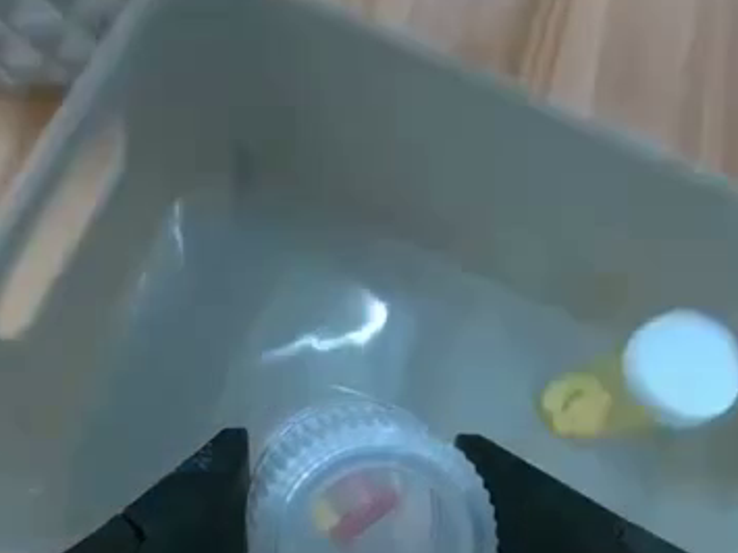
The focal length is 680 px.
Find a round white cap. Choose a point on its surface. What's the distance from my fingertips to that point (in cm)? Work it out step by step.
Where the fingertips would meet: pixel (362, 471), depth ≈ 11.0 cm
Round white cap: pixel (680, 354), depth ≈ 16.7 cm
Forward = object depth - fingertip depth = 16.7 - 11.0 = 5.7 cm
Right of the fingertips ≈ 8.5 cm
Down from the fingertips ≈ -1.9 cm
Straight-line distance = sqrt(forward^2 + right^2 + down^2) = sqrt(5.7^2 + 8.5^2 + (-1.9)^2) = 10.4 cm
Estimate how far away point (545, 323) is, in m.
0.227
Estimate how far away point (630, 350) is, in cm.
17.0
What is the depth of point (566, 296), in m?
0.220
